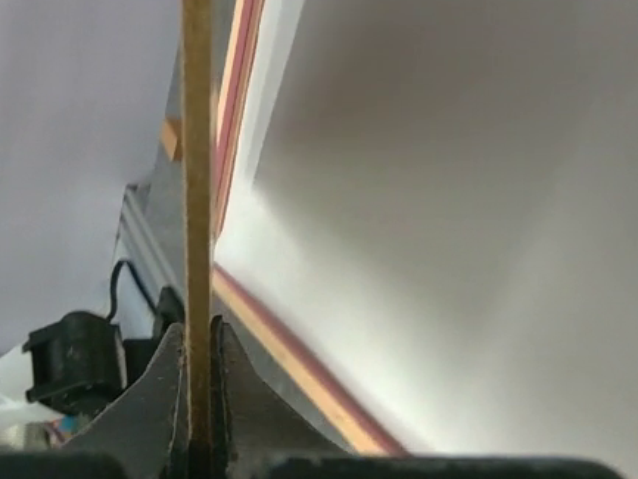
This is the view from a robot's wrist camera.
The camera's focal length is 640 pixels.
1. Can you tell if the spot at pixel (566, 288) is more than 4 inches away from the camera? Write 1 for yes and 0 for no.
1
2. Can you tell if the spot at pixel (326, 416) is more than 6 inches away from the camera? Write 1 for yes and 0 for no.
1
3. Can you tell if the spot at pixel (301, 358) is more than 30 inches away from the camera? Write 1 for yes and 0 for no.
0
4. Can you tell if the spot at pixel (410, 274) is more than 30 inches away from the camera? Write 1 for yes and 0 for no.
0
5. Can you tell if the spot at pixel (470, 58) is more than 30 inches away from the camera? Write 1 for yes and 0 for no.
0
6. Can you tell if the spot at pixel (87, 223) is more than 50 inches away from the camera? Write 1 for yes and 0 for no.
0
